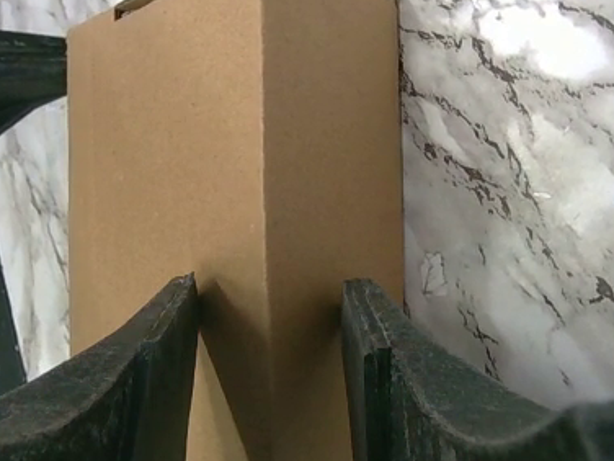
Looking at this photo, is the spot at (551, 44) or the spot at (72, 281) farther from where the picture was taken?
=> The farther one is the spot at (72, 281).
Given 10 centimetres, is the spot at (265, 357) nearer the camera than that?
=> no
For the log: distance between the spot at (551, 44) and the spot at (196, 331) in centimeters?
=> It comes to 10.0 centimetres.
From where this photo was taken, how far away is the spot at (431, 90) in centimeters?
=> 16.5 centimetres or so.
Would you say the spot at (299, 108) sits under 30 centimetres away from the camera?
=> yes
